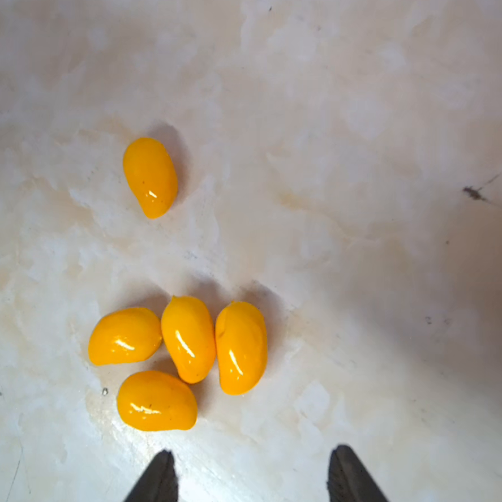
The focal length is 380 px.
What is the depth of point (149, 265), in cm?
21.0
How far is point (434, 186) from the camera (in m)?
0.18
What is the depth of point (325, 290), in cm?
18.9
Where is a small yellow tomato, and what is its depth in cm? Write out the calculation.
Location: (155, 401)
Edge pixels: (116, 401), (195, 401)
Size in the image = 195 − 116 = 79 px
Real size ≈ 3.8 cm
Depth = focal length × real size ÷ size in the image = 380 × 3.8 ÷ 79 = 18.3 cm
